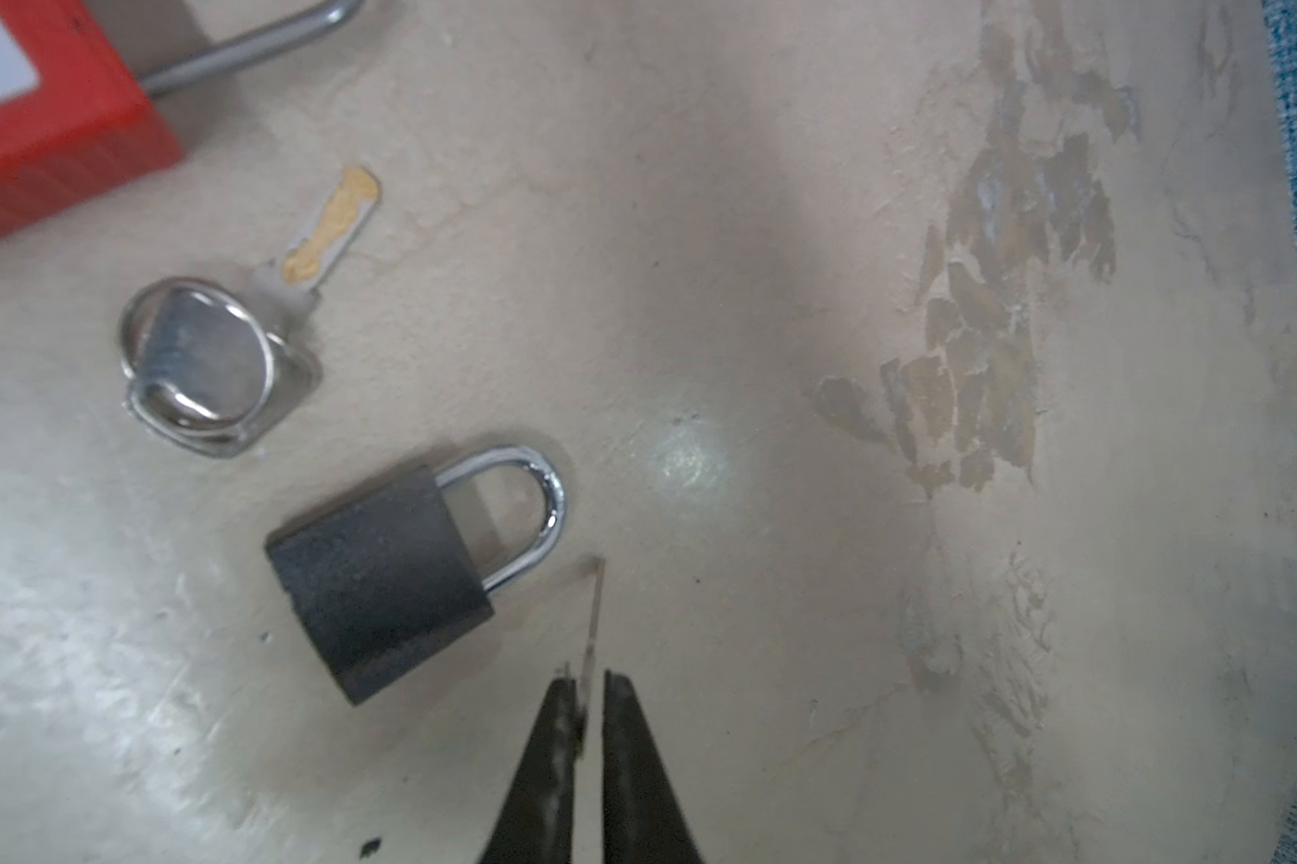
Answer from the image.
**Which is the more distant of the thin key at x=592, y=617 and the small black padlock at x=382, y=578?**
The thin key, by depth.

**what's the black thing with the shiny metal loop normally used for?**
locking things shut

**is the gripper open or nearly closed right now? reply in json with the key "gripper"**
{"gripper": "nearly closed"}

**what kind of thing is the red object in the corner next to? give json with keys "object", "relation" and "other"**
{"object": "red object", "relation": "next to", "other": "key with a metal ring"}

**From this photo, how wide is the small black padlock at x=382, y=578 (centimetres)?**
3.1 centimetres

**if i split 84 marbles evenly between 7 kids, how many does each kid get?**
each kid gets 12 marbles.

**What is the distance between the thin key at x=592, y=617 and the small black padlock at x=382, y=578, measured point to point (centimetres)?**
Around 5.2 centimetres, point to point.

